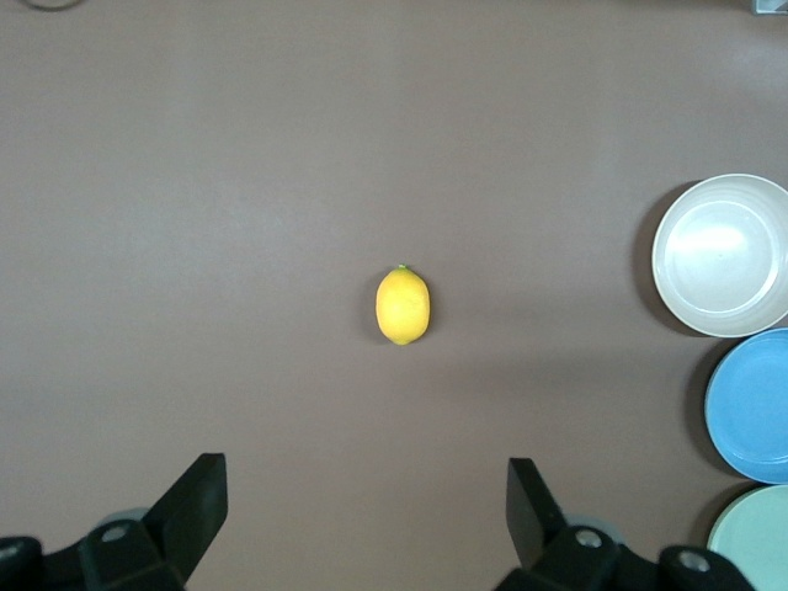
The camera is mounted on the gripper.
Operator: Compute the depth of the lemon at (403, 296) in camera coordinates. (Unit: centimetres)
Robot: 54.1
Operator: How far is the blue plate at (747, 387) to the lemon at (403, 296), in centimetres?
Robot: 45.7
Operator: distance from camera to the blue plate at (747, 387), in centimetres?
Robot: 60.0
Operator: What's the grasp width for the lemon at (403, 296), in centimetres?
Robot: 5.9
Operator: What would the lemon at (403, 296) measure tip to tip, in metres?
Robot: 0.093
